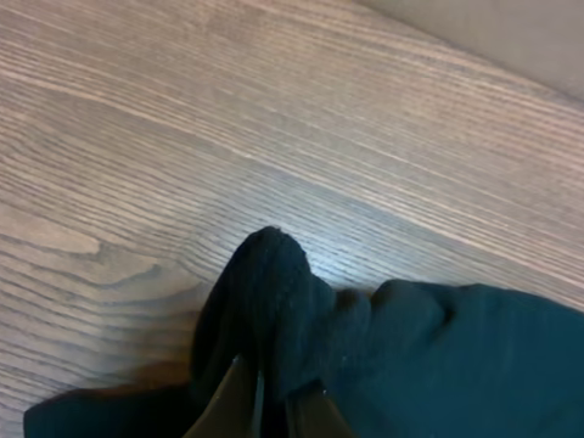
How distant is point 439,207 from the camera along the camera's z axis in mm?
296

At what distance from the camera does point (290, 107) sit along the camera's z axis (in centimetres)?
29.1

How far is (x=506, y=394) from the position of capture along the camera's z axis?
26.8cm

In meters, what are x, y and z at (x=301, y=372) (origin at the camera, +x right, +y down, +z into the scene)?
(0.002, 0.029, 0.075)

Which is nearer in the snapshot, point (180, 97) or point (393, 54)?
point (180, 97)

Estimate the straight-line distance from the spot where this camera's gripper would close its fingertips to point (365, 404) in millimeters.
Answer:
183

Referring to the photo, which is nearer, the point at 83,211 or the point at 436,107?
the point at 83,211

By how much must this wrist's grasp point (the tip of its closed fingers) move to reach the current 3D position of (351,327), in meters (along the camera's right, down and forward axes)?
(0.042, 0.035, 0.157)

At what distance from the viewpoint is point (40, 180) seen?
0.242 meters

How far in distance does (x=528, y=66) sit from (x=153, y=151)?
1.011ft

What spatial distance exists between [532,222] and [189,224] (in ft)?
0.842

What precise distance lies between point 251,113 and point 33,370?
210mm

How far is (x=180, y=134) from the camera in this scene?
268 millimetres

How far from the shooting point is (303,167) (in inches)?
11.07

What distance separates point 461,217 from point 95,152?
262 mm

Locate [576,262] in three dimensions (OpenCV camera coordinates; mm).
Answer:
(216, 33, 308)

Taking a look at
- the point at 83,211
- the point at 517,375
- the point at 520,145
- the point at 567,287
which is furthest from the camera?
the point at 520,145

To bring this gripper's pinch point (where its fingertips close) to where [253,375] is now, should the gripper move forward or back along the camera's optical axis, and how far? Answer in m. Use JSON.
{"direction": "back", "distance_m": 0.022}

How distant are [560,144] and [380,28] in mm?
177

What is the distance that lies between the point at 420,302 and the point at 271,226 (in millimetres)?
110

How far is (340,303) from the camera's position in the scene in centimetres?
26.4

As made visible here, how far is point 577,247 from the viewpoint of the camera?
0.312m

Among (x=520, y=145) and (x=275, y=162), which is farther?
(x=520, y=145)

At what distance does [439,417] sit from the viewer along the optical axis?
0.257 m

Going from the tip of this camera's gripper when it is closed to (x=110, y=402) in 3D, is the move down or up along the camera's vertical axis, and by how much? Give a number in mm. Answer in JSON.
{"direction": "down", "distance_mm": 70}

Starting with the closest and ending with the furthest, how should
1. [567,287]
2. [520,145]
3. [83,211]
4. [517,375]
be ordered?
[83,211], [517,375], [567,287], [520,145]

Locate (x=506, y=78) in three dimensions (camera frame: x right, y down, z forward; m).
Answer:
(0.181, -0.119, 0.339)
